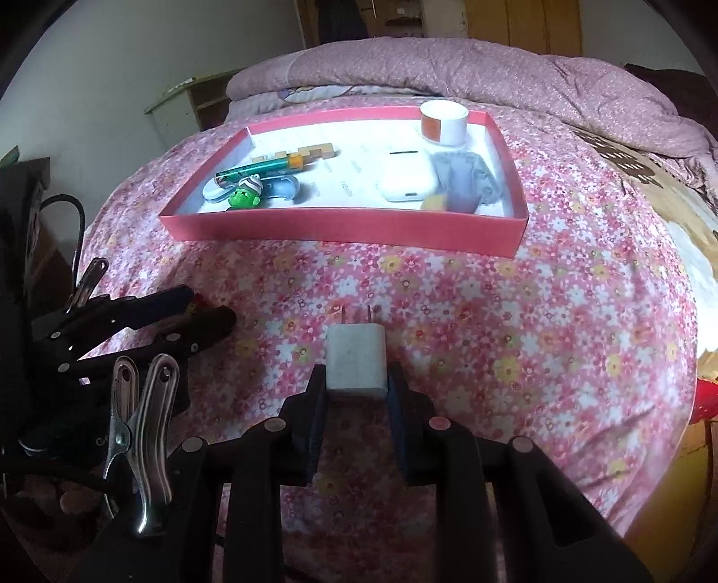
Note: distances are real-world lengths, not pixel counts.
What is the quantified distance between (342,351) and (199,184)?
0.24 metres

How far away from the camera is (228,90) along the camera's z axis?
28.01 inches

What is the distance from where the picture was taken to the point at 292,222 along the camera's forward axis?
0.543 feet

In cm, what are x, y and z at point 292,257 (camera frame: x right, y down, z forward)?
(-4.3, -2.8, 17.5)

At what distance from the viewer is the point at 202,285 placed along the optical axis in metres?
0.18

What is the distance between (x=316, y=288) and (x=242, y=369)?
0.06 m

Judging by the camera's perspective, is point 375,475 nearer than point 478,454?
No

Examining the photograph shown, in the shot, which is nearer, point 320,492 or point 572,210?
point 320,492

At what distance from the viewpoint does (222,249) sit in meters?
0.19

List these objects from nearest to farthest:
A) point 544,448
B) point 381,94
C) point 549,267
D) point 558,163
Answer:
point 544,448
point 549,267
point 558,163
point 381,94

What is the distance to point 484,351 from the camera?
12.2 centimetres

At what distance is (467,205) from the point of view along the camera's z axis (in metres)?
0.15

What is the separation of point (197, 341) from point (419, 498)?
0.13 m

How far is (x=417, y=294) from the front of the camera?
0.15 m

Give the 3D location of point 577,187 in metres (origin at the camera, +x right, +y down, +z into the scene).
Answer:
(0.186, -0.097, 0.166)

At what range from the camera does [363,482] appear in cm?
10.0

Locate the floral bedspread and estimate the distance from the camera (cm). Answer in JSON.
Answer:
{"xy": [515, 314], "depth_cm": 12.9}

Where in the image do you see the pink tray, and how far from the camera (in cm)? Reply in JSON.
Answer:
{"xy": [340, 228], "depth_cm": 16.3}

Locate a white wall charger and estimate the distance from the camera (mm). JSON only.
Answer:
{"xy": [356, 358], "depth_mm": 112}

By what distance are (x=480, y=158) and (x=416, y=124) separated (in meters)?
0.09

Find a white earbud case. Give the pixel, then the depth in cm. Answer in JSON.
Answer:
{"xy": [405, 180], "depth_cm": 17.3}
